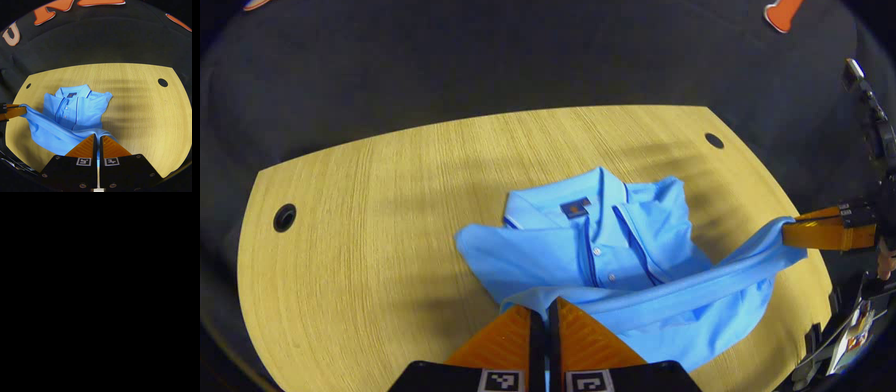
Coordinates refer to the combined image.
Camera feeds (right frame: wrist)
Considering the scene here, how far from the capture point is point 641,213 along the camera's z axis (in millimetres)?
330

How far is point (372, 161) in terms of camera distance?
340 mm

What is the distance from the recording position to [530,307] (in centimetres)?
12.7

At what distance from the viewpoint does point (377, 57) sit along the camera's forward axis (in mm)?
224

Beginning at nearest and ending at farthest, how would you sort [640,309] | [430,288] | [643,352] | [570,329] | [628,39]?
[570,329] < [640,309] < [643,352] < [430,288] < [628,39]

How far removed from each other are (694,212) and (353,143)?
60.3 cm

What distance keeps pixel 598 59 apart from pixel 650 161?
0.216 metres

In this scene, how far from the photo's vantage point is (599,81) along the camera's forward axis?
1.309ft

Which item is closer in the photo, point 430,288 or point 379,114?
point 430,288

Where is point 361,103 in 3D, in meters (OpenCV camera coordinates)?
(-0.274, -0.156, 0.277)

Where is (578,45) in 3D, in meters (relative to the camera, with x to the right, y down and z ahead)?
(0.044, -0.247, 0.308)

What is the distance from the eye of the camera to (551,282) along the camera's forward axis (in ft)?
0.874

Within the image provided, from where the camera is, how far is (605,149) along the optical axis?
423 millimetres

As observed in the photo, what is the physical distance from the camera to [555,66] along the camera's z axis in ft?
1.114

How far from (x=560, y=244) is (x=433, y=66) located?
0.312 metres

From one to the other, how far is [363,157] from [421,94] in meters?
0.160
